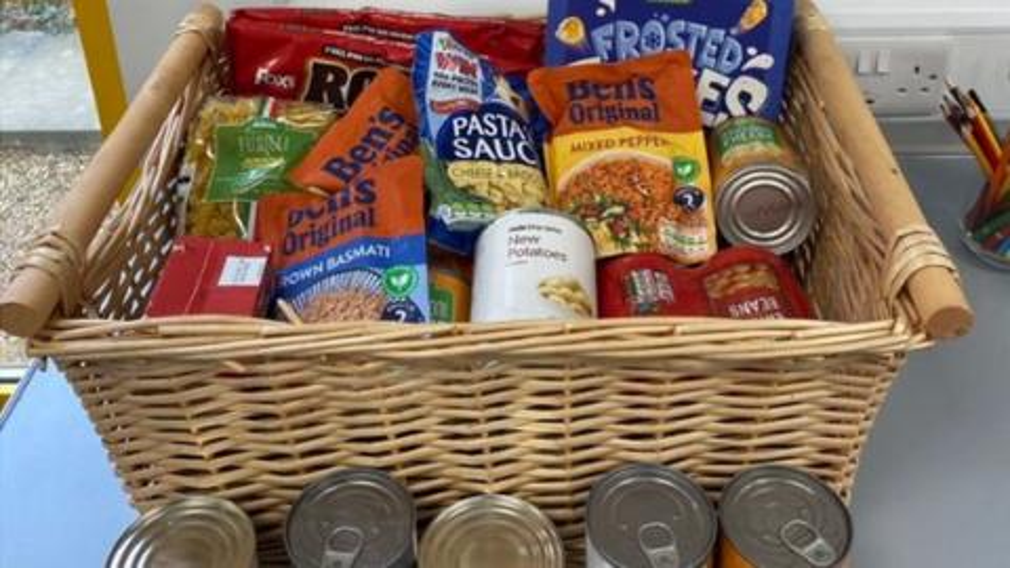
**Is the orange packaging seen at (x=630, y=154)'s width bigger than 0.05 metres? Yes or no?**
Yes

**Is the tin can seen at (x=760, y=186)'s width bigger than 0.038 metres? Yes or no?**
Yes

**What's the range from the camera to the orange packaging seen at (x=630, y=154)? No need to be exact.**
Roughly 1.3 metres

